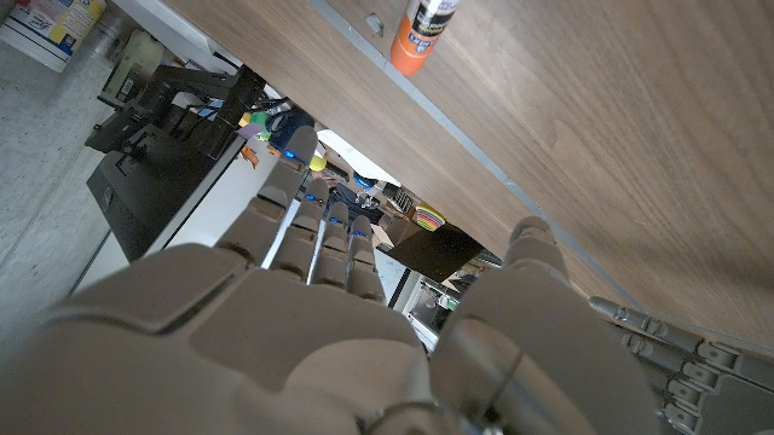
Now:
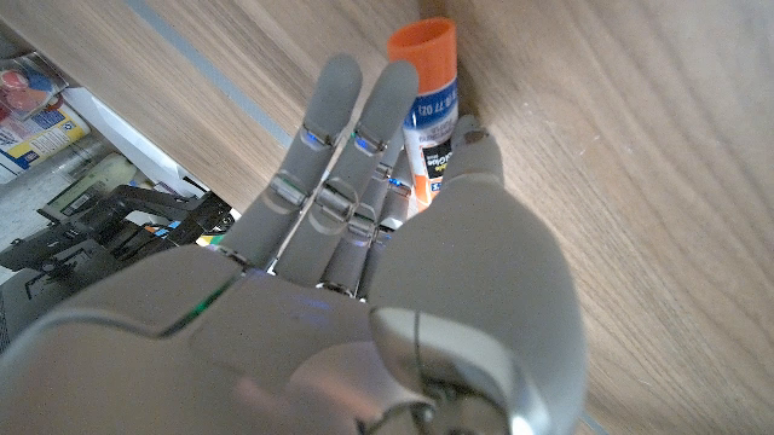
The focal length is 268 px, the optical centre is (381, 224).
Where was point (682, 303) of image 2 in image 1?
[682, 144]
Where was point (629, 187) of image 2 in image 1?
[650, 26]
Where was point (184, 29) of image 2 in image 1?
out of view
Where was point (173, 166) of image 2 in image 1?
[204, 41]
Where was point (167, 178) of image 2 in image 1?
[198, 55]
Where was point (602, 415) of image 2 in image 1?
[600, 253]
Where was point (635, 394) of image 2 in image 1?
[630, 233]
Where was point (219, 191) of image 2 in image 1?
[253, 65]
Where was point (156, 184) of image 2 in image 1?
[186, 62]
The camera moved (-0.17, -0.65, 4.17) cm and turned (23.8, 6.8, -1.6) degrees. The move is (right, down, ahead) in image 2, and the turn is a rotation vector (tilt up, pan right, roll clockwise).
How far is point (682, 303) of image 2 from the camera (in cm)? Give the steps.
Same point in image 1: (682, 144)
Lens distortion: small
Corrected for the turn = (682, 144) rotated by (-23.8, -6.8, 1.6) degrees = (613, 267)
Parallax in x = 613 - 682 = -69 px
Pixels from centre = 613 - 381 = 232 px
Depth = (focal length * move right - pixels from centre * move ahead) / parallax = (268 * (-0.17) - 232 * 4.17) / (-69) = (-45.56 - 967.44) / (-69) = -1013 / (-69) = 14.7 cm
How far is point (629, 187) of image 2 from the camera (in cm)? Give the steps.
Same point in image 1: (650, 26)
Lens distortion: small, but non-square pixels can throw off triangulation
Depth ≈ 12.1 cm
